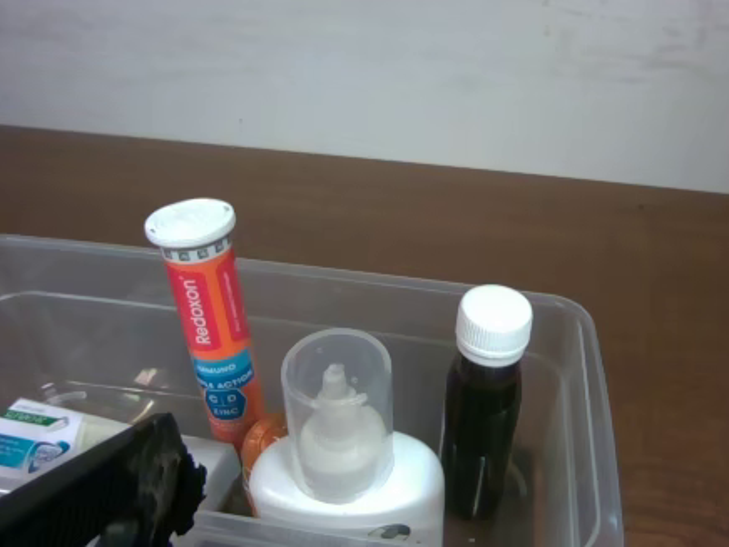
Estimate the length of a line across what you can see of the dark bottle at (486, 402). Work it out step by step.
True size ~ 3.3 cm
Edge pixels: (445, 397), (519, 407)
Size in pixels = sqrt((519 - 445)**2 + (407 - 397)**2) = 75 px
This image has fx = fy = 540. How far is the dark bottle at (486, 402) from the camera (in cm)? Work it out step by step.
Distance from the camera = focal length * true size / size in pixels = 540 * 3.3 / 75 = 23.8 cm
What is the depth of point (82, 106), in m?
0.680
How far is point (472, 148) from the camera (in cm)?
63.2
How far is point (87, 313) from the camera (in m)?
0.312
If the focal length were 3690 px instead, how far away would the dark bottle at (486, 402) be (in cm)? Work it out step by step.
Distance from the camera = focal length * true size / size in pixels = 3690 * 3.3 / 75 = 162.4 cm
